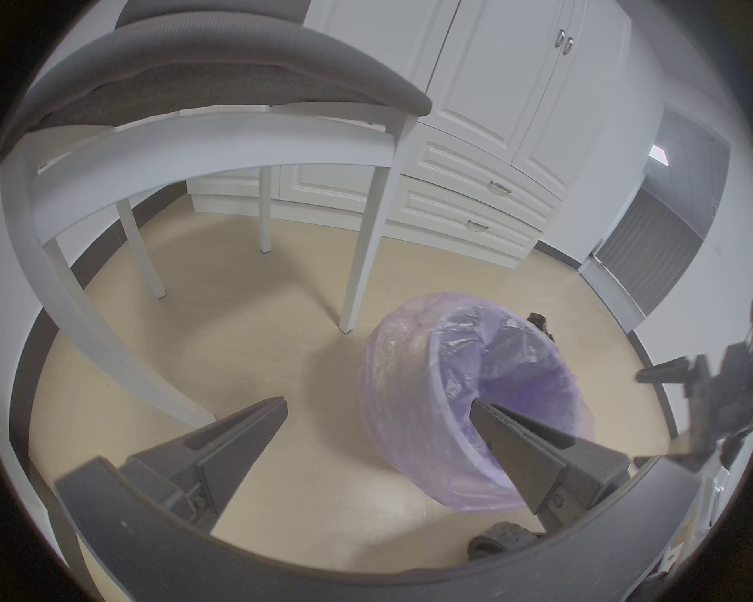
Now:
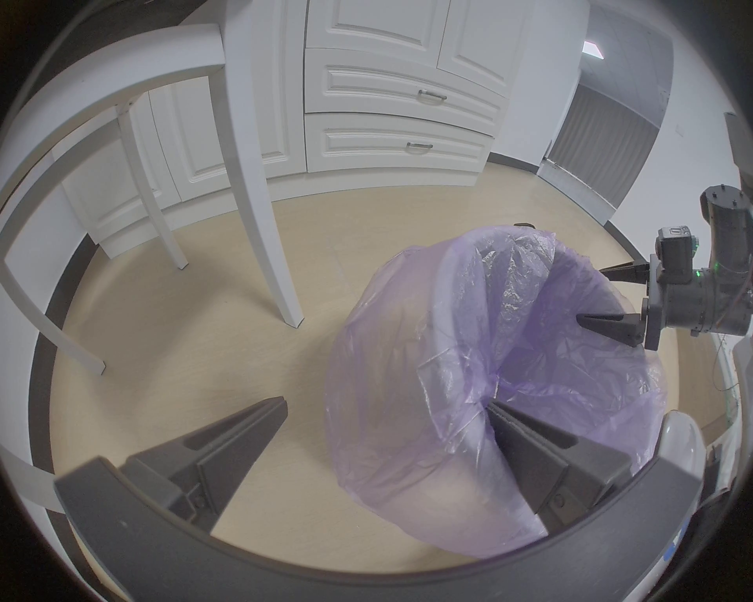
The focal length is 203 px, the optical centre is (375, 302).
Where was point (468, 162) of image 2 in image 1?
[514, 248]
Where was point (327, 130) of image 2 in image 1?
[411, 192]
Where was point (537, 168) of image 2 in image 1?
[579, 265]
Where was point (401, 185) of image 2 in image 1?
[453, 252]
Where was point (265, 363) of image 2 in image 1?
[315, 349]
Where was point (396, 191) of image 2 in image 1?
[448, 256]
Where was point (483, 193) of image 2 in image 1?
[520, 278]
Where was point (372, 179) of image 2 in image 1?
[432, 240]
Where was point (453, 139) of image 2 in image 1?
[508, 226]
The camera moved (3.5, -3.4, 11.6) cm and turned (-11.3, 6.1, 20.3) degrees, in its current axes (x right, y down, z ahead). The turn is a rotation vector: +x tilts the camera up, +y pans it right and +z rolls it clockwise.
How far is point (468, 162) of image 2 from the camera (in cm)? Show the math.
Same point in image 1: (514, 248)
Lens distortion: too large to triangulate
Depth ≈ 73.5 cm
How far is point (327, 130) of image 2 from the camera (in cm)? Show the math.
Same point in image 1: (411, 192)
Lens distortion: too large to triangulate
Depth ≈ 47.2 cm
